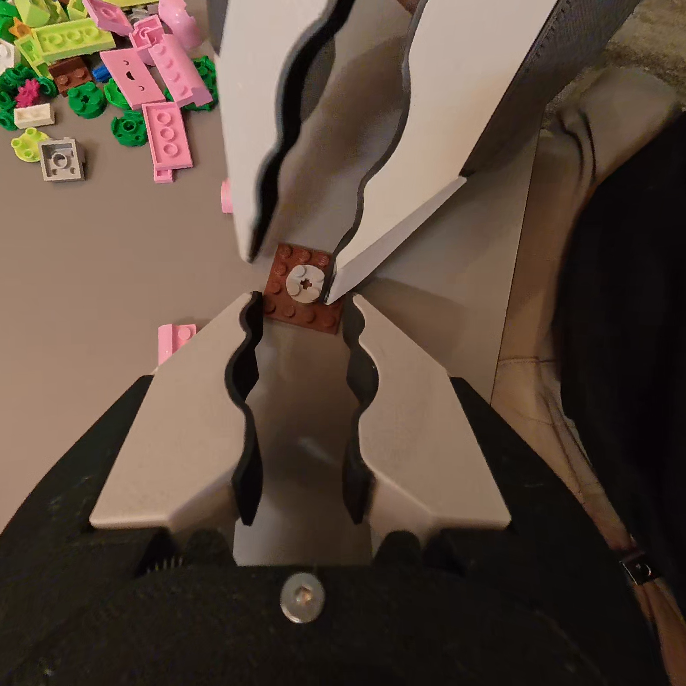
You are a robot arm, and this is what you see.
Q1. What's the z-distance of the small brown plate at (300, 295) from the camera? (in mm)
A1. 149

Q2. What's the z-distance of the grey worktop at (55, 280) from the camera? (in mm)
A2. 145

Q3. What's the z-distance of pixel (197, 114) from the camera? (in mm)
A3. 167

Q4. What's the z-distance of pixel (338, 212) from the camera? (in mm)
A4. 163

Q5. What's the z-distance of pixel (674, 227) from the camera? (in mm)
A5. 177

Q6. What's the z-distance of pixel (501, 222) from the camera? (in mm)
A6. 167

